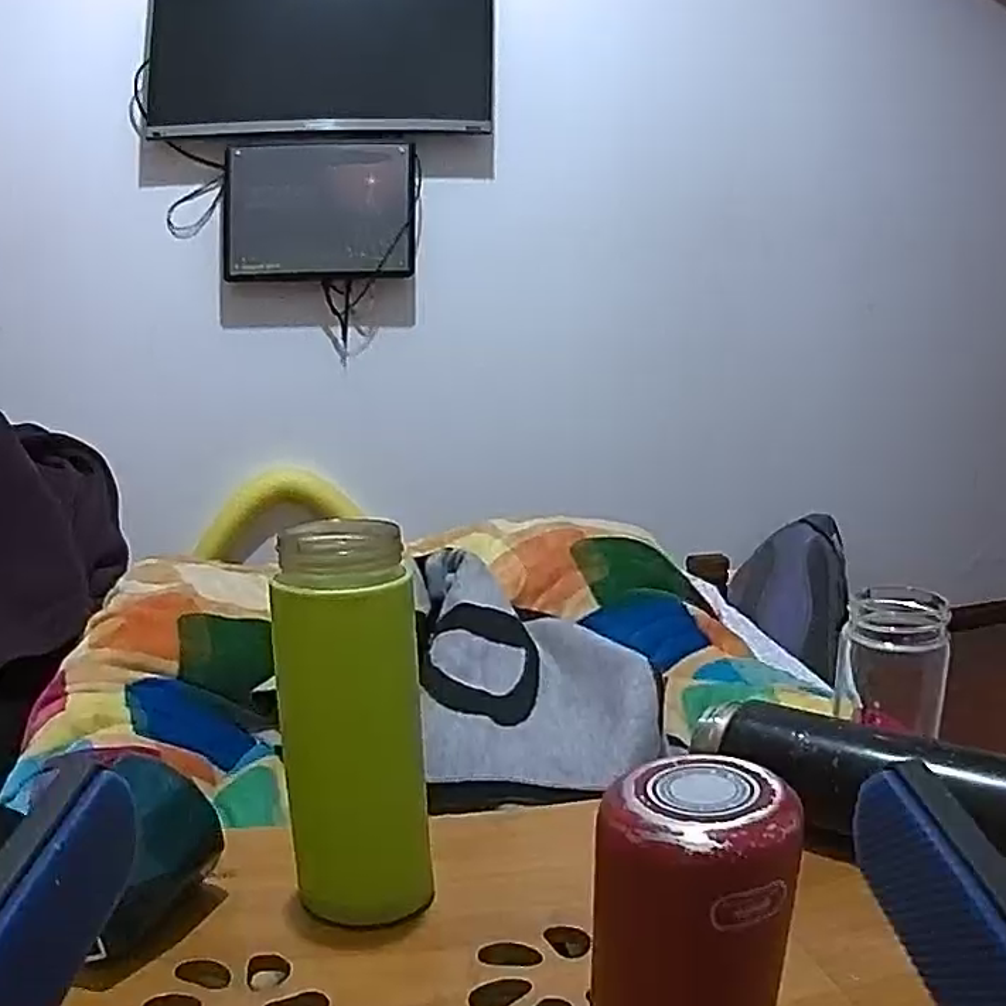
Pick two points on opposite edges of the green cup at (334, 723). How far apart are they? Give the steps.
Physical size: about 6.1 cm
Endpoints: (279, 727), (420, 717)
Size in the image = sqrt((420 - 279)^2 + (727 - 717)^2) = 141 px
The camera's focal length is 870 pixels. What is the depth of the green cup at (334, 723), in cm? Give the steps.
Depth = focal length * physical size / size in the image = 870 * 6.1 / 141 = 37.6 cm
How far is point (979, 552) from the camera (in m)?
2.34
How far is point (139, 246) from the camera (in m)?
1.70
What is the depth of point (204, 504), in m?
1.86
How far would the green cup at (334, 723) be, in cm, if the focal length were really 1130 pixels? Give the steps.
Depth = focal length * physical size / size in the image = 1130 * 6.1 / 141 = 48.9 cm
